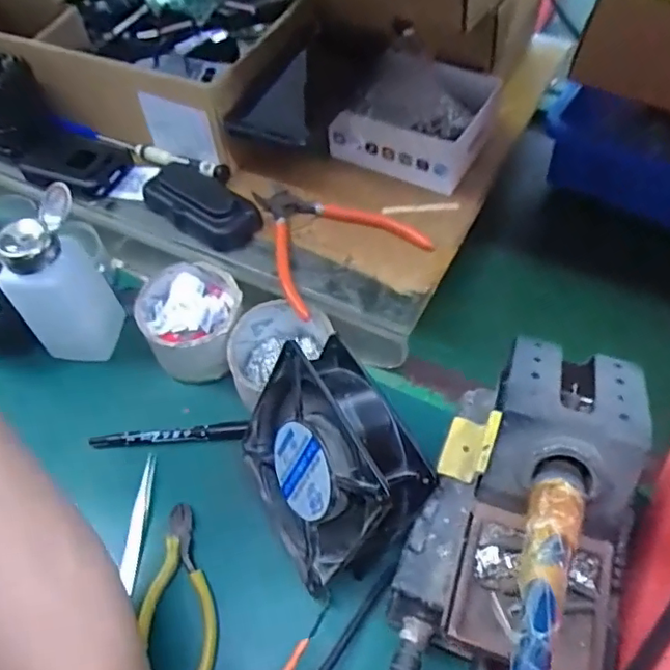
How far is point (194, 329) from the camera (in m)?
0.465
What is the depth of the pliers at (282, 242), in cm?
50.0
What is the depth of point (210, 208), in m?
0.510
